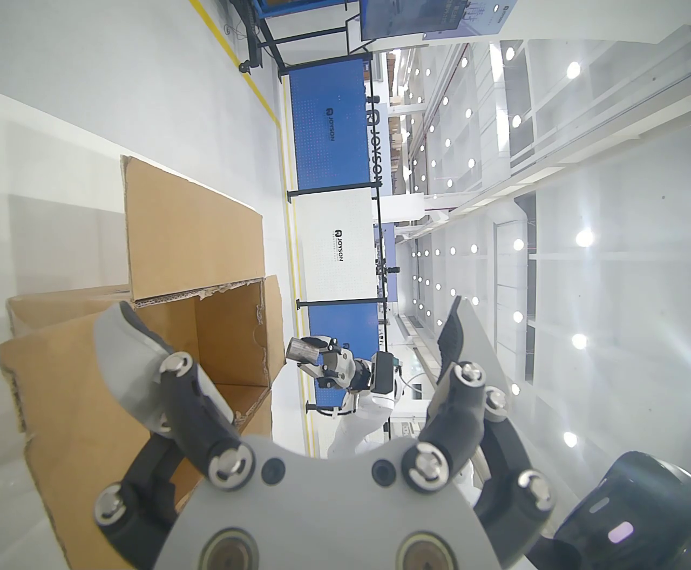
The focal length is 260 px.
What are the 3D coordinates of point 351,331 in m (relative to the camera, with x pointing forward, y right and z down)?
(3.309, 0.266, 0.530)

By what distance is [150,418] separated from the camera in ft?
0.259

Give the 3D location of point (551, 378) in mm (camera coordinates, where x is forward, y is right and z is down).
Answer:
(4114, 3693, 1472)

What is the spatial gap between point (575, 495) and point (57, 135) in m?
6.276

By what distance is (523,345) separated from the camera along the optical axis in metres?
4.664

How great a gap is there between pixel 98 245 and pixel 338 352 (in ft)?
1.324

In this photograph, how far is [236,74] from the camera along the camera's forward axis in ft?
6.519

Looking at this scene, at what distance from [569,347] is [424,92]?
6.254 metres

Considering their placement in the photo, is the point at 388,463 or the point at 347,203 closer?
the point at 388,463

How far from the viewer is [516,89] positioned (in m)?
4.095

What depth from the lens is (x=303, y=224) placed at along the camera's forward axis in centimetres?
323.0

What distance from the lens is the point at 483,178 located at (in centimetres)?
486.7

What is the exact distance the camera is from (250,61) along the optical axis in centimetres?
204.0

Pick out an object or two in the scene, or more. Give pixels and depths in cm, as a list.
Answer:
- hollow metal cylinder (303, 350): 43.8 cm
- open cardboard box (178, 243): 24.7 cm

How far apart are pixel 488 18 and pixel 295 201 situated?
100.47 inches

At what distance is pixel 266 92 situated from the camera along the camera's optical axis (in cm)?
262.5

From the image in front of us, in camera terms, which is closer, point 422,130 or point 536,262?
point 536,262

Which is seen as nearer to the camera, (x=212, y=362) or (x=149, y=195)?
(x=149, y=195)
